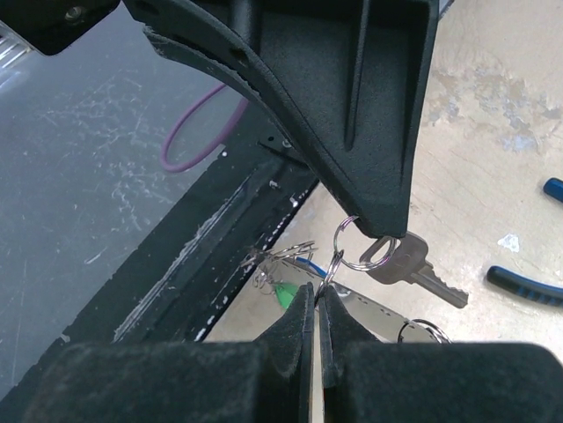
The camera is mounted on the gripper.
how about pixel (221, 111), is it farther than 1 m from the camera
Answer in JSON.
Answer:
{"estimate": false}
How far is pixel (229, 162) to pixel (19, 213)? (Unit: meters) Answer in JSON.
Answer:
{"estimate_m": 0.239}
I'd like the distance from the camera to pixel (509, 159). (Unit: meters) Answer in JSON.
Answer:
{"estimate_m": 0.342}
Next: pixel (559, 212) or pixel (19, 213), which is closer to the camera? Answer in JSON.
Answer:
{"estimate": "pixel (559, 212)"}
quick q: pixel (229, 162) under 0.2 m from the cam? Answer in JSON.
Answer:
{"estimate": false}
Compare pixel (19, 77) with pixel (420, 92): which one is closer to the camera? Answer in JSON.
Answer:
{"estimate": "pixel (420, 92)"}
